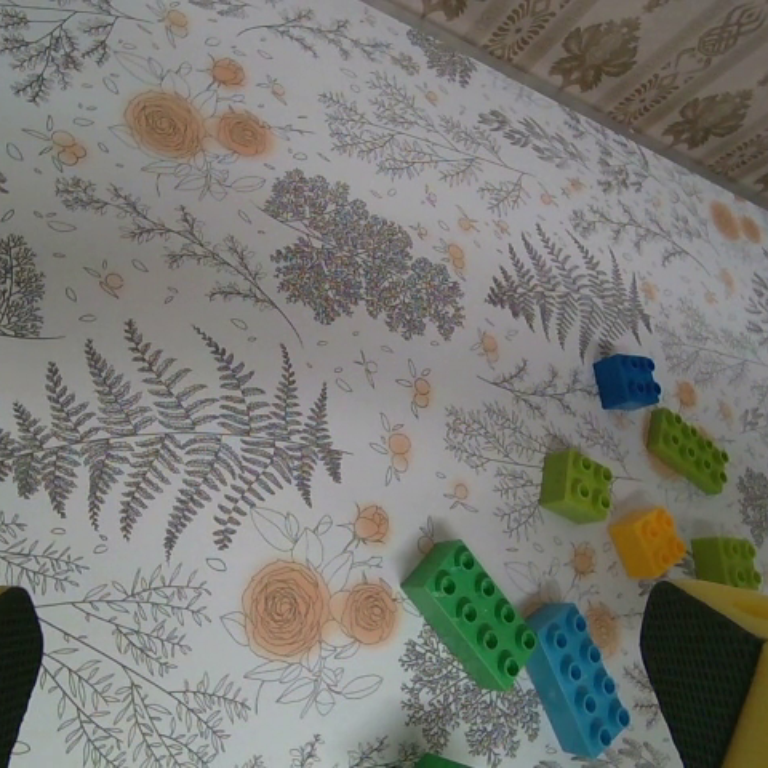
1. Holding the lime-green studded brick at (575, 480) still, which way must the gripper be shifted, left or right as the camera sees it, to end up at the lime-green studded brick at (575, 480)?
right
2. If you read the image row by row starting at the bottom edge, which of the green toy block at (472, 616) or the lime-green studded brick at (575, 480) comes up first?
the green toy block
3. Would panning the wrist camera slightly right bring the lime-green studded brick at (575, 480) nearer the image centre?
yes
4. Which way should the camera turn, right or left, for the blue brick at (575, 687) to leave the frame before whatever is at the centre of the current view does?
left
